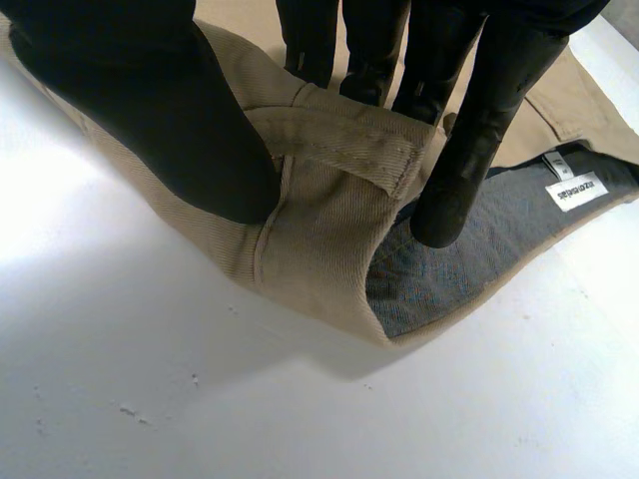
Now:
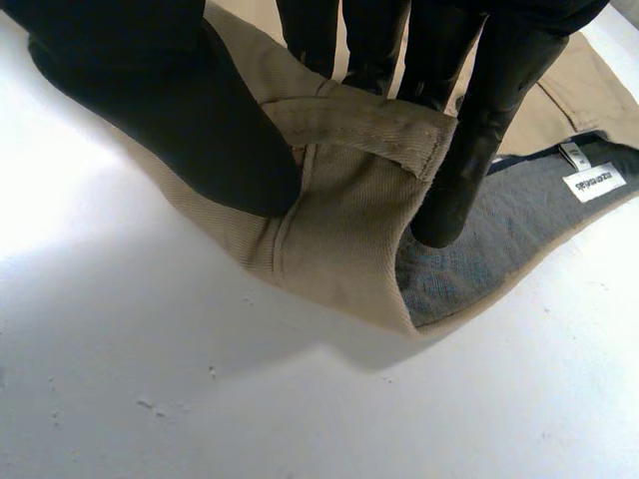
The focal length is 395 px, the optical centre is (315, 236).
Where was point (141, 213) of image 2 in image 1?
[127, 223]
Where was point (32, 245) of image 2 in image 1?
[19, 256]
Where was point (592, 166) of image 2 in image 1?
[575, 175]
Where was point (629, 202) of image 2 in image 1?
[611, 210]
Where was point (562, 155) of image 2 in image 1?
[546, 164]
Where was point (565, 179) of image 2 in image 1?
[548, 188]
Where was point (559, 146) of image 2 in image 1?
[543, 156]
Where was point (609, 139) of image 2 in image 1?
[592, 148]
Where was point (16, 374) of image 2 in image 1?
[1, 382]
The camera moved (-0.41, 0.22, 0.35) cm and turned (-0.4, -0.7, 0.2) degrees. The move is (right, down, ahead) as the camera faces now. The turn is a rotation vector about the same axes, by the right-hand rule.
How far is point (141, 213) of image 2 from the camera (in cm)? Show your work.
In image 1: (127, 223)
Lens distortion: small
With the camera's turn undone = (127, 223) rotated by (0.4, 0.7, -0.2) degrees = (133, 221)
Parallax in x = 133 - 141 = -8 px, too small to triangulate
Depth by eye ≈ 11.0 cm
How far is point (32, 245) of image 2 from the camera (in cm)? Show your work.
In image 1: (19, 256)
Lens distortion: small
With the camera's turn undone = (19, 256) rotated by (0.4, 0.7, -0.2) degrees = (27, 254)
Parallax in y = 254 - 245 = 9 px, too small to triangulate
Depth by eye ≈ 9.8 cm
